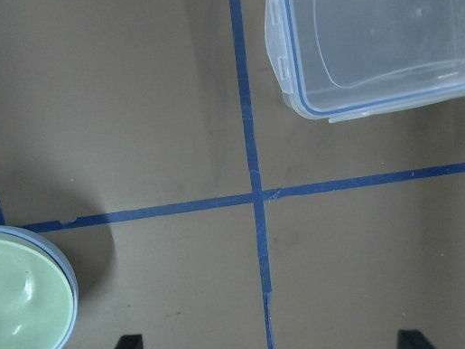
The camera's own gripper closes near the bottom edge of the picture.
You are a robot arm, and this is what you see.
The green bowl @ (9,294) is located 32.6cm from the end effector's fingertips.
